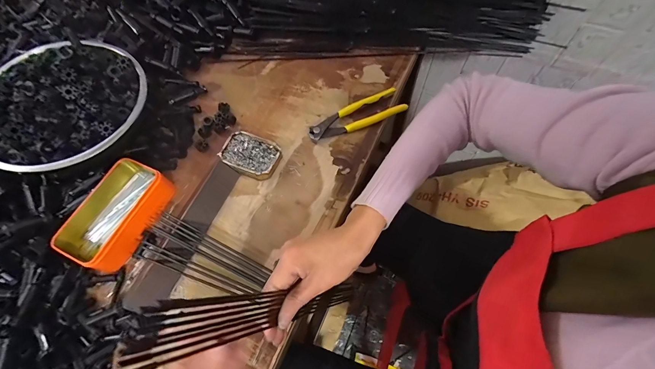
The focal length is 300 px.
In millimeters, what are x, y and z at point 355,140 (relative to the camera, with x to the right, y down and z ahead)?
(45, -69, 471)

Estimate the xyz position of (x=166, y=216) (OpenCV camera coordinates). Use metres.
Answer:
(-0.218, 0.044, 0.402)

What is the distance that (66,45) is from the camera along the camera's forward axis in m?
0.439

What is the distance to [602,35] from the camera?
55.1 centimetres

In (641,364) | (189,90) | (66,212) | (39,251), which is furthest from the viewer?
(189,90)

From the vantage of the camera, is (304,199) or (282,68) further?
(282,68)

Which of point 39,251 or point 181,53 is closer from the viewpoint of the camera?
point 39,251

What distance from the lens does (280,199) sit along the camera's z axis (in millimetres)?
439

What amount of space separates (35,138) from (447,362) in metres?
0.640

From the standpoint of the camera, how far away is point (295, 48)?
559 millimetres

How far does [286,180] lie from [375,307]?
2.448ft

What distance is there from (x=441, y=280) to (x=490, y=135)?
0.314 m

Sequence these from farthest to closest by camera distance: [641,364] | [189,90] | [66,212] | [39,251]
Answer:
1. [189,90]
2. [66,212]
3. [39,251]
4. [641,364]

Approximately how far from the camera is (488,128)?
0.348 m

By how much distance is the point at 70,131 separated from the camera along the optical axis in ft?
1.306

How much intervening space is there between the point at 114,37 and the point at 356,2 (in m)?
0.434

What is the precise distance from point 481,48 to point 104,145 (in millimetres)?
615

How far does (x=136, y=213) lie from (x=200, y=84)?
0.260m

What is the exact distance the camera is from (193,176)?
462 millimetres

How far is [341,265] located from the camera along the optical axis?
0.310 metres

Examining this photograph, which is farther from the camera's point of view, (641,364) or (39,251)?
(39,251)

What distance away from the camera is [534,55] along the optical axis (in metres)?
0.618

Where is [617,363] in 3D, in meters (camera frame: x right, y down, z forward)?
(0.178, 0.109, 0.181)
